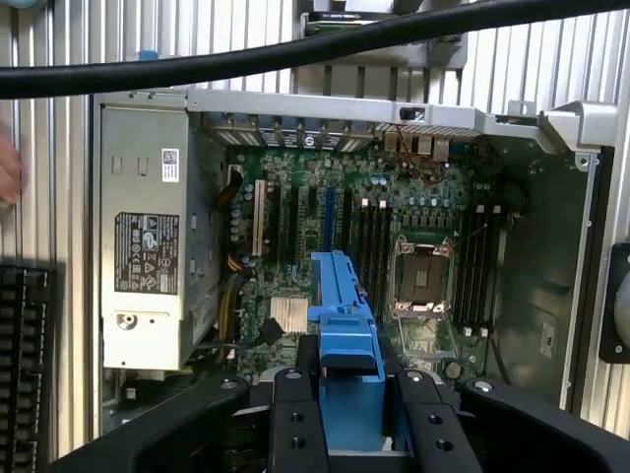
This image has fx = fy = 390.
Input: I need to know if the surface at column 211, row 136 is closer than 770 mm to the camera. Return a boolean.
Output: True
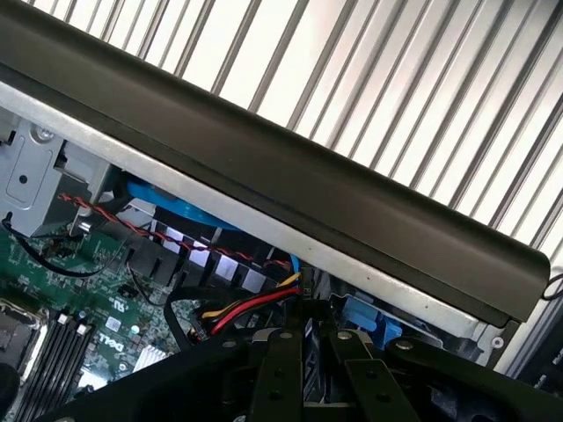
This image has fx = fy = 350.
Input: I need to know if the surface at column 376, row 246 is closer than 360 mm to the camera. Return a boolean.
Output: True
